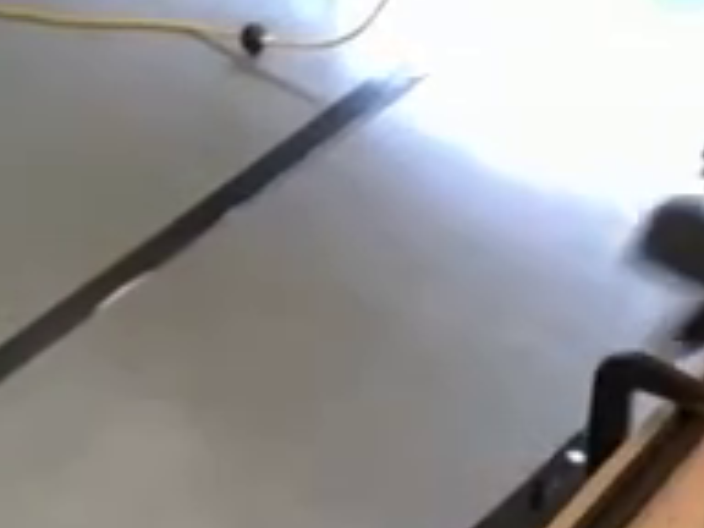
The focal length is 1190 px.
### Which has the larger distance to the camera, the surface at (416, 56) or the surface at (643, 474)?
The surface at (416, 56).

### Looking at this photo, what's the depth of the surface at (482, 390)?
About 187 centimeters.

### What distance separates the surface at (386, 298) from the camera?
About 204 centimeters.

### i need the depth for the surface at (23, 181)
About 236 centimeters.

### What is the distance between the camera and the surface at (185, 295)?
About 208 centimeters.

### Let me know the depth of the surface at (672, 383).
About 72 centimeters.

